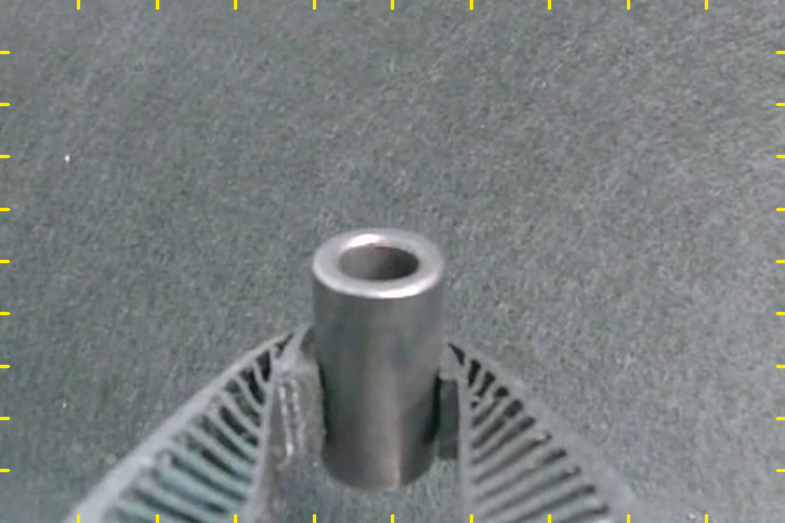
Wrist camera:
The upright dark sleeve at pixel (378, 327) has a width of 1.9 cm.
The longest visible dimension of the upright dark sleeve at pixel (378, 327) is 4.2 cm.
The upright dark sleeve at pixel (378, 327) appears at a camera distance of 11.2 cm.
